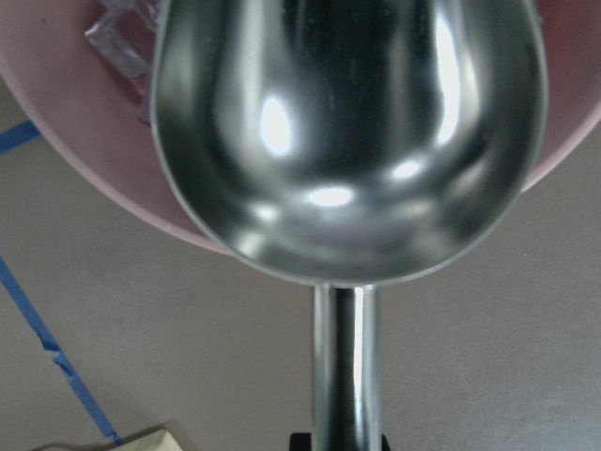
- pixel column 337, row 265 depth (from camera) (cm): 10.8
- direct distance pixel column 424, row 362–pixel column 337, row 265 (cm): 18.5
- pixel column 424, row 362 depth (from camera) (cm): 26.4
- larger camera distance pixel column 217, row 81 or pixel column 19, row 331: pixel column 19, row 331
